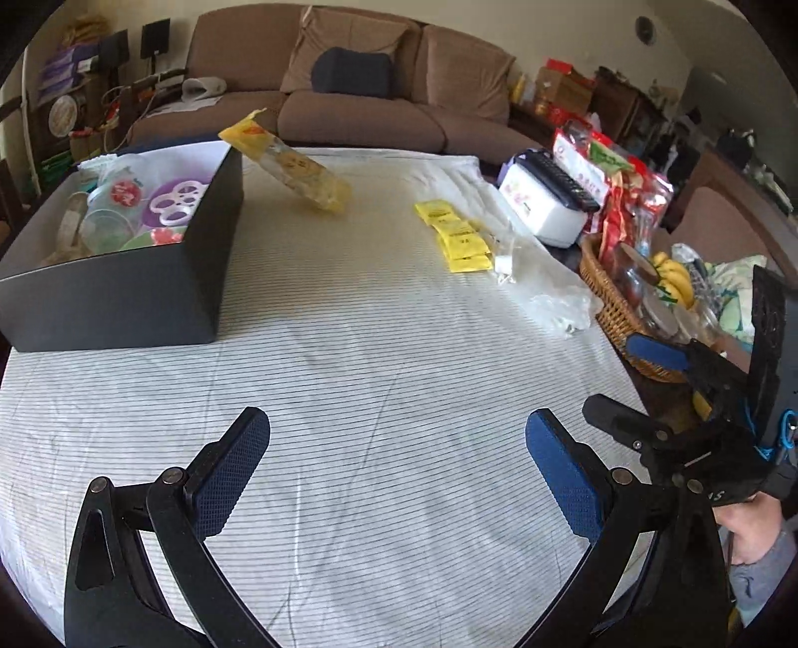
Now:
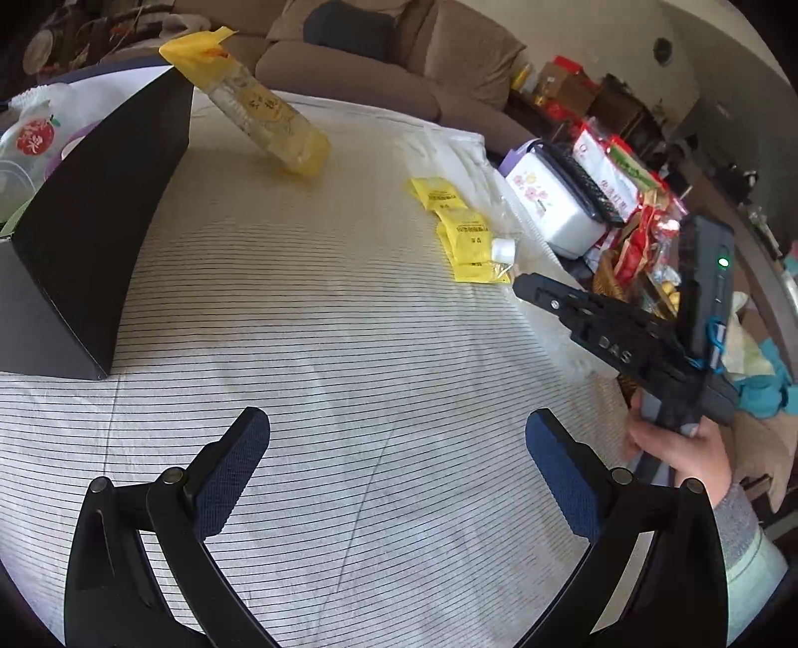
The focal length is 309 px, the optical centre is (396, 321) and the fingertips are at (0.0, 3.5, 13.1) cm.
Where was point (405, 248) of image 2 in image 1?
[413, 253]
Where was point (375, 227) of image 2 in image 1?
[390, 241]
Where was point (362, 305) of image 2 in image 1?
[383, 291]
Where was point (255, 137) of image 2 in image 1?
[295, 188]
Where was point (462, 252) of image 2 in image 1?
[454, 251]
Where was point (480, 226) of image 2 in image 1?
[467, 230]
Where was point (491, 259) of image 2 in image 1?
[478, 253]
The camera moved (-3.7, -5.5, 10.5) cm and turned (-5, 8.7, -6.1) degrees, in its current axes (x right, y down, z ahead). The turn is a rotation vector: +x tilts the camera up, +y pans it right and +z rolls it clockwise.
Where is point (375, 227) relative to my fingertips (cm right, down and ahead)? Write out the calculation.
In image 1: (390, 241)
Lens distortion: small
Without the rotation = (390, 241) rotated by (5, -8.7, 6.1) degrees = (352, 208)
Shift in x = 352 - 375 = -23 px
Pixels from centre = 352 - 396 = -44 px
Depth = (focal length * move right - pixels from centre * move ahead) / shift = (309 * (-3.7) - (-44) * 10.5) / (-23) = (-1143.3 - (-462)) / (-23) = -681.3 / (-23) = 29.6 cm
Right of the camera ~ -2.1 cm
Down from the camera ~ -9.3 cm
Offset = (right, down, depth) - fingertips = (-2.1, -9.3, 29.6) - (0.0, 3.5, 13.1) = (-2.1, -12.8, 16.5) cm
Between the fingers? no
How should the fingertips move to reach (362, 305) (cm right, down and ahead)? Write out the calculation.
In image 1: (383, 291)
Lens distortion: small
Without the rotation = (383, 291) rotated by (5, -8.7, 6.1) degrees = (340, 259)
Shift in y = 259 - 305 = -46 px
Pixels from centre = 259 - 321 = -62 px
Depth = (focal length * move down - pixels from centre * move ahead) / shift = (309 * (-5.5) - (-62) * 10.5) / (-46) = (-1699.5 - (-651)) / (-46) = -1048.5 / (-46) = 22.8 cm
Right of the camera = (x - centre x) * depth / focal length = (362 - 396) * 22.8 / 309 = -2.5 cm
Down from the camera = (y - centre y) * depth / focal length = (305 - 321) * 22.8 / 309 = -1.2 cm
Offset = (right, down, depth) - fingertips = (-2.5, -1.2, 22.8) - (0.0, 3.5, 13.1) = (-2.5, -4.7, 9.7) cm
Between the fingers? no
